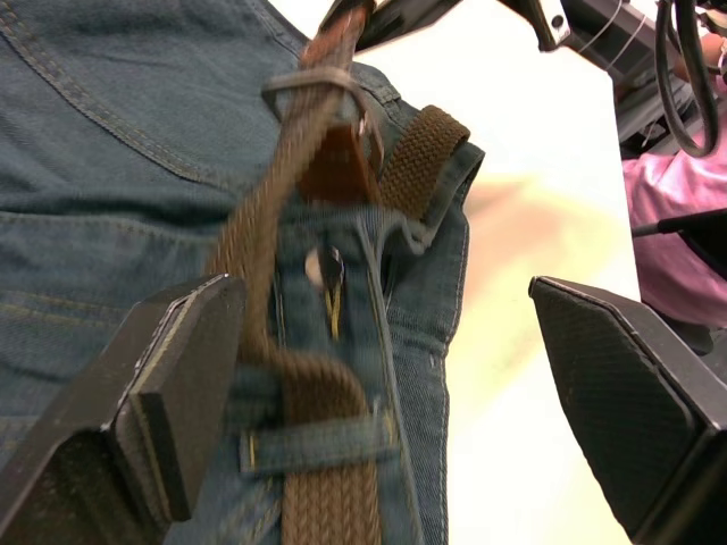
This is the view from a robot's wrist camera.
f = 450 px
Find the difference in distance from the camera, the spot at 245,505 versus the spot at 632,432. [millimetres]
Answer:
69
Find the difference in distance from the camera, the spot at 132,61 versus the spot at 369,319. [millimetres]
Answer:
68
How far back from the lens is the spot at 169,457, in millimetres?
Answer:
63
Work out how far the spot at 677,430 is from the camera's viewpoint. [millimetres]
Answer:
60
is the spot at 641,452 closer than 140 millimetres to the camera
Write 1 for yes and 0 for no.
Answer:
1
